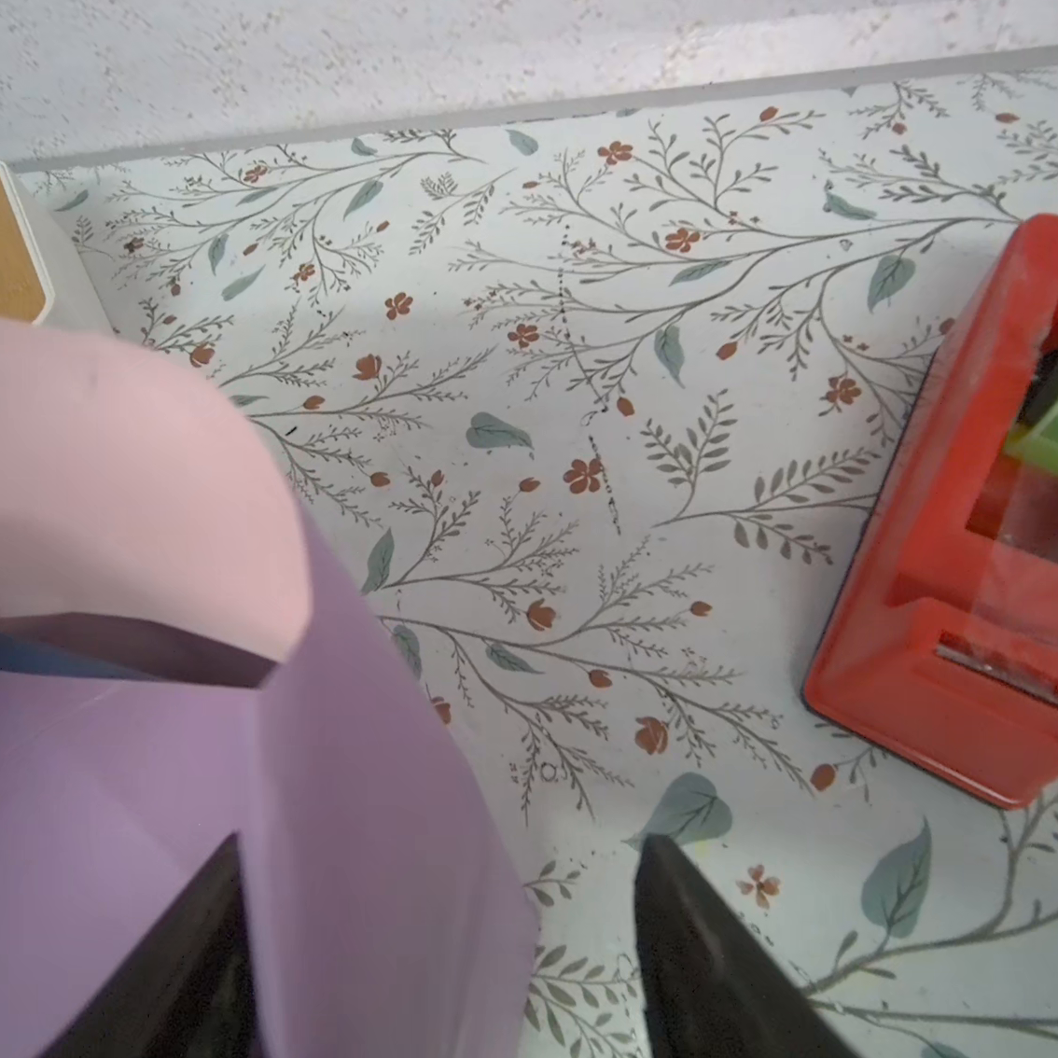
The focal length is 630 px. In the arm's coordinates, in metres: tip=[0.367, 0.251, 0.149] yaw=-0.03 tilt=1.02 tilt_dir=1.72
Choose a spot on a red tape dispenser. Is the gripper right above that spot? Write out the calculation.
Red tape dispenser: pixel (1016, 513)
Spot straight below the gripper: (558, 897)
Error right in the image ~ 0.133 m
Error up in the image ~ 0.080 m
Image right, in the arm's axes = (cos(yaw), sin(yaw)) = (cos(-0.03), sin(-0.03)) = (1.000, -0.030)
Image up, in the arm's axes = (-sin(yaw), cos(yaw)) = (0.030, 1.000)
Move = error right * image right + error up * image up = 0.133 * (1.000, -0.030) + 0.080 * (0.030, 1.000) = (0.135, 0.076) m
New position = tip + move = (0.367, 0.251) + (0.135, 0.076) = (0.502, 0.327) m
Length of the move = sqrt(0.135**2 + 0.076**2) = 0.155 m
Lined up (within 0.02 m)? 0.155 >= 0.02, so no
